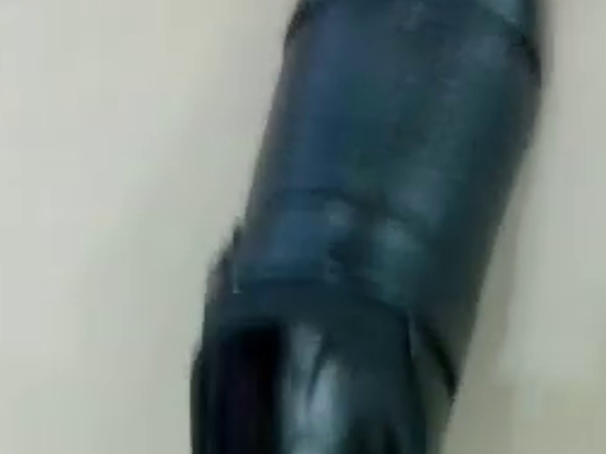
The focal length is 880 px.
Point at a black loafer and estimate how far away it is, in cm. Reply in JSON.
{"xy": [345, 291], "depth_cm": 21.7}
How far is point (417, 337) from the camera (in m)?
0.223
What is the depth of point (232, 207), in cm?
32.1
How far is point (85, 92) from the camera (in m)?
0.334
